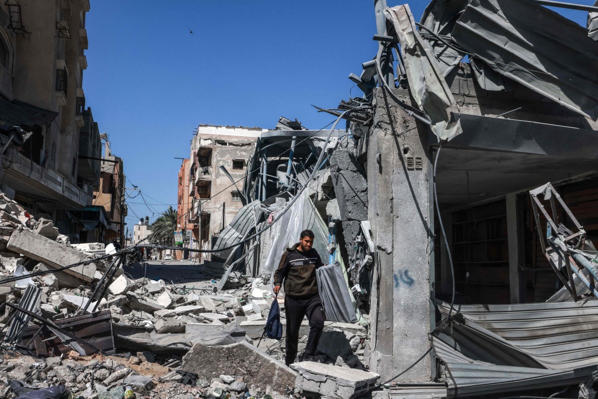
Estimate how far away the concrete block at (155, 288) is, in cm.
1002.3
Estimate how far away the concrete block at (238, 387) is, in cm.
471.1
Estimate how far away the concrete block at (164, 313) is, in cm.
791.4
